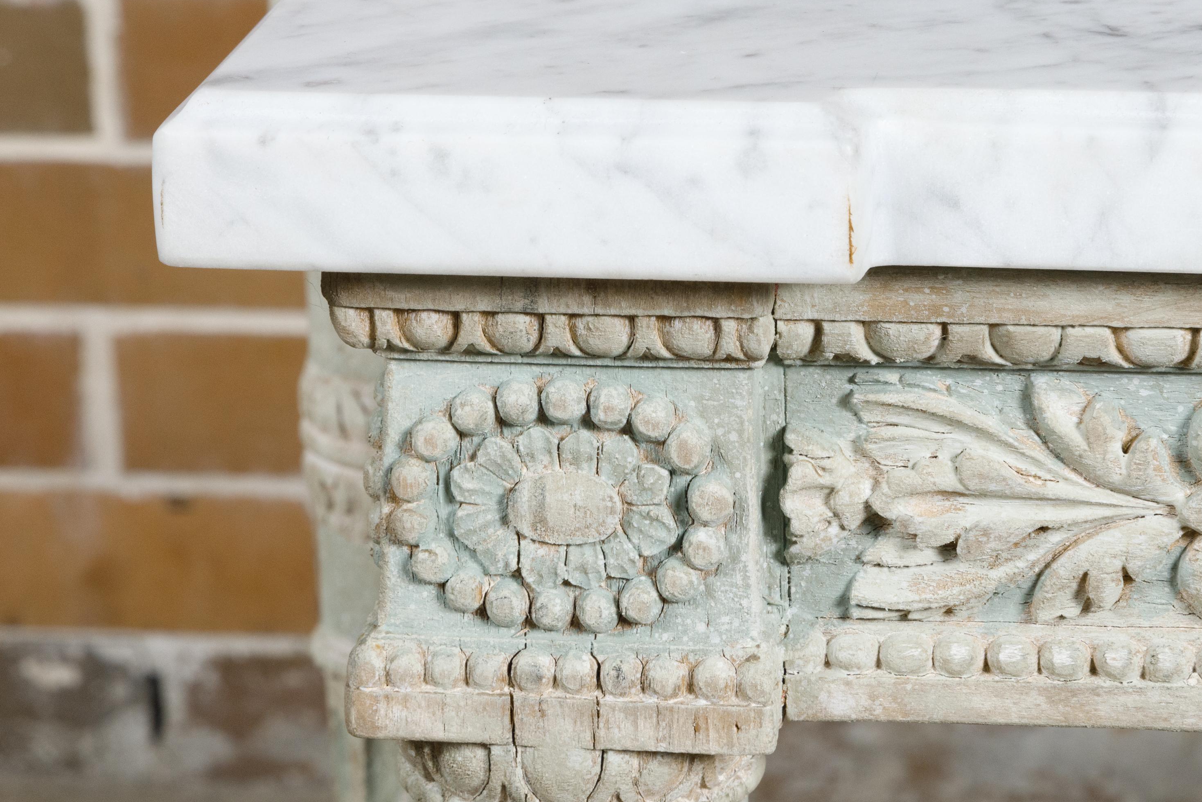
The width across the rosette carving at x=560, y=506 works out to seventy-two millimetres.
The carved floral motif at x=1030, y=503 lies at roughly five hundred ninety millimetres from the camera.
